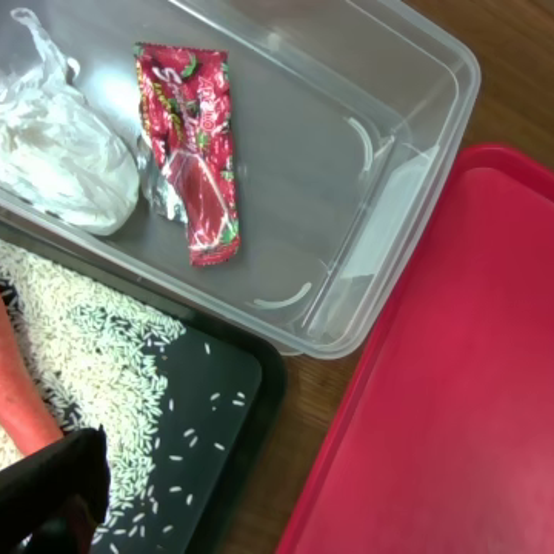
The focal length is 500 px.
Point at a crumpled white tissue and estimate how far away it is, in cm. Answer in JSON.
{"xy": [53, 146], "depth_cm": 26.0}
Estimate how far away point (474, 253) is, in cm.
37.0
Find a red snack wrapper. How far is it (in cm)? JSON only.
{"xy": [191, 146], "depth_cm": 30.8}
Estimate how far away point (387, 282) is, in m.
0.24
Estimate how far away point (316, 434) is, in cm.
32.7
